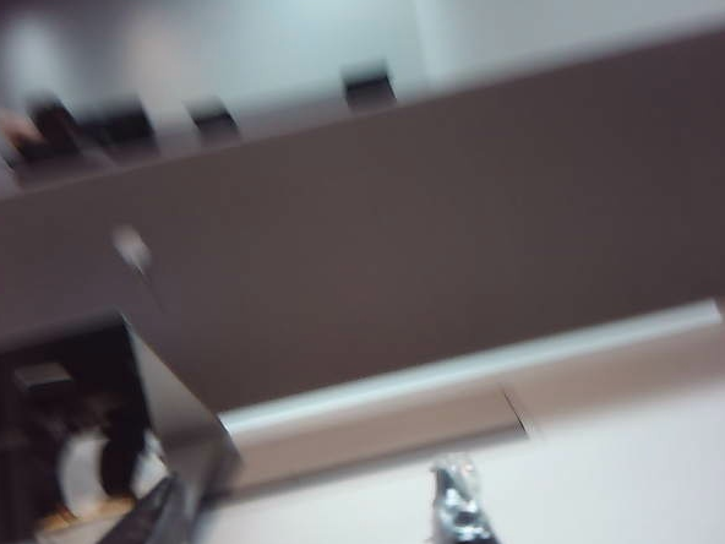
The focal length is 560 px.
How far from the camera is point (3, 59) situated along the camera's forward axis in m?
3.684

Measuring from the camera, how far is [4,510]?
51.9 cm

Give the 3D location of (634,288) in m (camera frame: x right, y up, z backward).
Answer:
(0.338, -0.020, -0.692)

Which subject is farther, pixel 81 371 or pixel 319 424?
pixel 319 424

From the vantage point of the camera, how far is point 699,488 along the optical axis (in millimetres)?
478

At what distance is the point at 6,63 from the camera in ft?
12.124

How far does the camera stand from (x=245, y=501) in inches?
23.19

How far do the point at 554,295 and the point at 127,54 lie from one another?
380.0cm

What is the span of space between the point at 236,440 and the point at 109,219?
0.305 m

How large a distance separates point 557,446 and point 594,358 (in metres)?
0.173

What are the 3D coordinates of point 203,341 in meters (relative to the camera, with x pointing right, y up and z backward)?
(-0.191, -0.083, -0.674)

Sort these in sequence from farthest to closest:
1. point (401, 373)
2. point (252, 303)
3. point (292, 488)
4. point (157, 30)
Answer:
point (157, 30) > point (401, 373) > point (252, 303) > point (292, 488)

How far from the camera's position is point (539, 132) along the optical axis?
24.11 inches

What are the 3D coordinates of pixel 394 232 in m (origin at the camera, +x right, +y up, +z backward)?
(0.038, 0.046, -0.643)

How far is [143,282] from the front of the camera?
0.641m

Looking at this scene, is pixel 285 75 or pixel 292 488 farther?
pixel 285 75

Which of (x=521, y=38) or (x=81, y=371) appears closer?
(x=81, y=371)

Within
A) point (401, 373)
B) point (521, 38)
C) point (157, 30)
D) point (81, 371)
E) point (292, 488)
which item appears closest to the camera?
point (81, 371)

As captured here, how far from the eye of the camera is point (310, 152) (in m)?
0.602

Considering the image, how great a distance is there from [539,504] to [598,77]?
43.5 centimetres

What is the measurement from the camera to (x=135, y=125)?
12.537 ft

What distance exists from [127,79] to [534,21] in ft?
8.649

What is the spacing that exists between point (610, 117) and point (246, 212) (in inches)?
16.34
